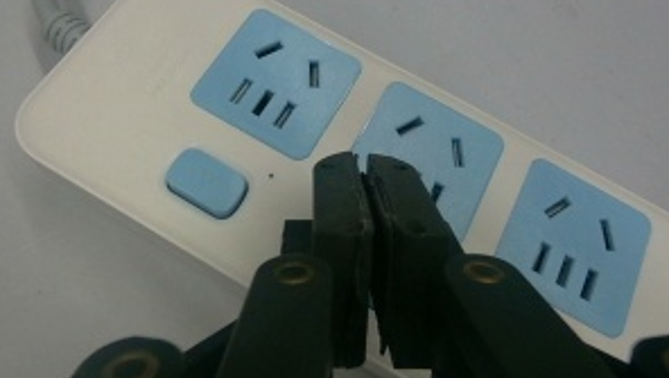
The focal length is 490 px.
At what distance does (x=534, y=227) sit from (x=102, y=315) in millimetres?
113

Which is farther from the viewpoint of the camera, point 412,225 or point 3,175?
point 3,175

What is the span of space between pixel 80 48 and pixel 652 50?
193 mm

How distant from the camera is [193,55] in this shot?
0.409 feet

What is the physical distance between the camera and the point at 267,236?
113 mm

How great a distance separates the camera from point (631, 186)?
0.534ft

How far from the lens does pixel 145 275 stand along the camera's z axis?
133mm

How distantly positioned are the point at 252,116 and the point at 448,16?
0.305 feet

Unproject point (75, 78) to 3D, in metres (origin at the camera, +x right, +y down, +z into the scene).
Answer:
(-0.065, -0.028, 0.119)

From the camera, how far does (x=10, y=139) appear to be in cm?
14.0

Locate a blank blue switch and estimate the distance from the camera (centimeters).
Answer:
(206, 182), 11.3 centimeters

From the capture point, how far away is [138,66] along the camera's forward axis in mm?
122

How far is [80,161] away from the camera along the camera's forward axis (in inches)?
4.42

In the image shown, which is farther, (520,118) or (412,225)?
(520,118)

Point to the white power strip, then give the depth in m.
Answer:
[292,195], 0.116 m

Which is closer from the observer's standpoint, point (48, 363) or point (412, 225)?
point (412, 225)

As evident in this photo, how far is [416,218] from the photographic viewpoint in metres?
0.08

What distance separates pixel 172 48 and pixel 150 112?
1.9 cm

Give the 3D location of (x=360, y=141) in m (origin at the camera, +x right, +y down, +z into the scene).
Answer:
(0.006, -0.012, 0.123)
